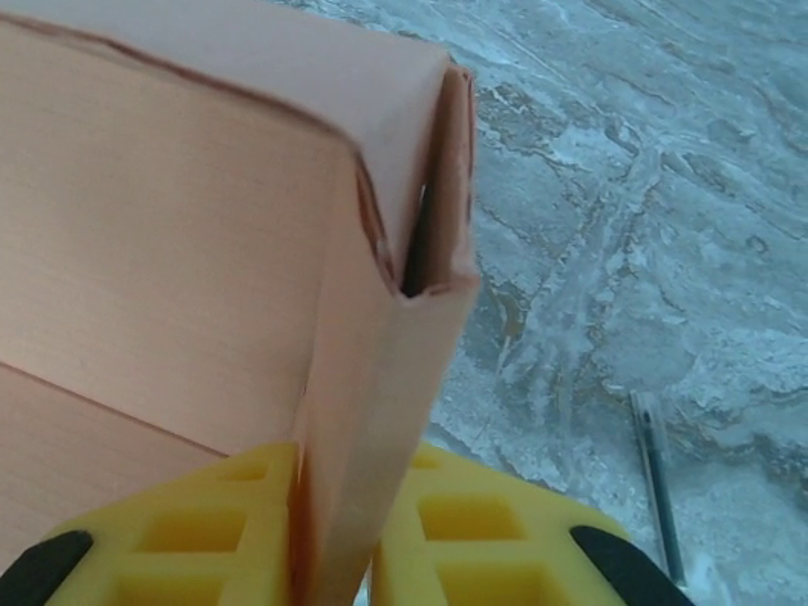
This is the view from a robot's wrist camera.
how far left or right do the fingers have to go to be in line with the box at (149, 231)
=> Relative to the jaws, the side-to-side position of the box at (149, 231) is 3.0 cm left.
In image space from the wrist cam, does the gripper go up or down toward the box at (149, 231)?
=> To point right at the box at (149, 231), the image-frame shift for the gripper is up.
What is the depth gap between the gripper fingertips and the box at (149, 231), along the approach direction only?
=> For the fingertips to be even with the box at (149, 231), the arm must advance 2.1 cm.
